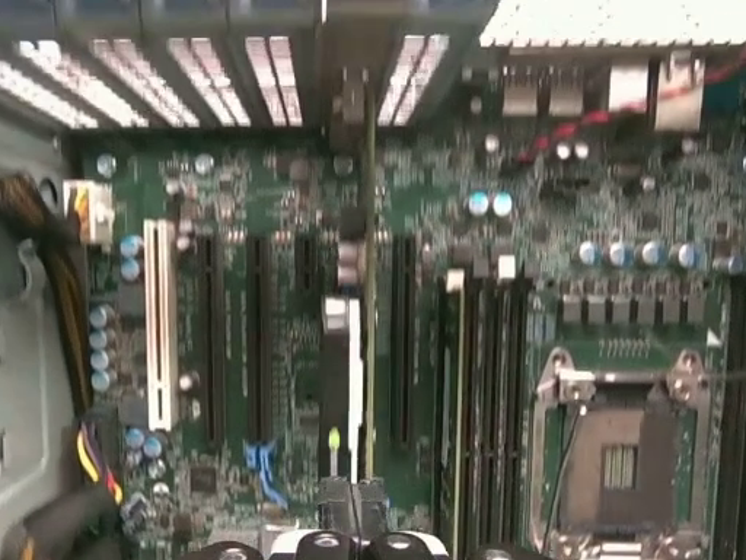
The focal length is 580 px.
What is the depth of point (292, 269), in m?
0.245
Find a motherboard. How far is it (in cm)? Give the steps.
Pixel: (548, 311)
Edge pixels: (91, 342), (725, 340)
Span in pixels = √((725 − 91)² + (342 − 340)²) = 634 px
Actual span ≈ 27.0 cm
Depth = focal length × actual span ÷ span in pixels = 580 × 27.0 ÷ 634 = 24.7 cm
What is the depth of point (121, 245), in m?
0.239
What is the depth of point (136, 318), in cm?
24.7
